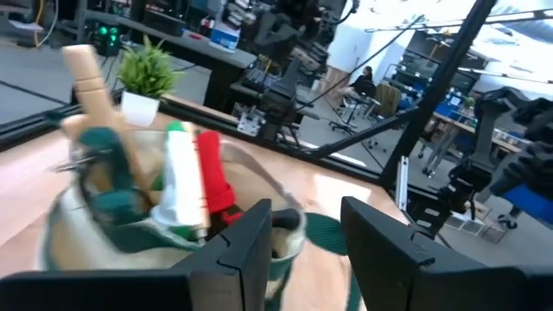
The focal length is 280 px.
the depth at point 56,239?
approximately 16.9 cm
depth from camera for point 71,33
approximately 382.8 cm
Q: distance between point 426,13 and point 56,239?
approximately 536.8 cm
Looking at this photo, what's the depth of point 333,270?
approximately 39.4 cm
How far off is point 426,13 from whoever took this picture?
approximately 434.3 cm
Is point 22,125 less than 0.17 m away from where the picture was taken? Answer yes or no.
no
